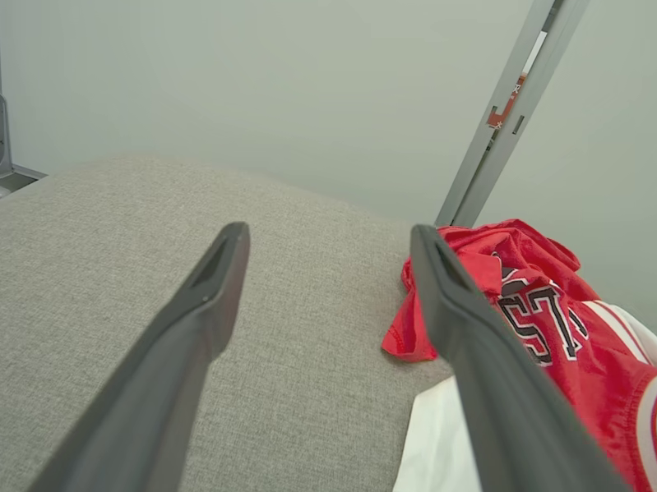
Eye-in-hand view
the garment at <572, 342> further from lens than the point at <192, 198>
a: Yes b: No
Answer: b
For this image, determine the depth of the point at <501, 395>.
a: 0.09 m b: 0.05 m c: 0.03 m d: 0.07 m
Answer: d
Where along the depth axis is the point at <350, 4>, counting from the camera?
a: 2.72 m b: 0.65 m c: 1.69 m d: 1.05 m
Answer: b
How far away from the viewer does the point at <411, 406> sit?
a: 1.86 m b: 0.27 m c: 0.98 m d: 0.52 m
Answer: b
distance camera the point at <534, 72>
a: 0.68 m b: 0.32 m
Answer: a
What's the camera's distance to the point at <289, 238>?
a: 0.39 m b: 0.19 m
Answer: a
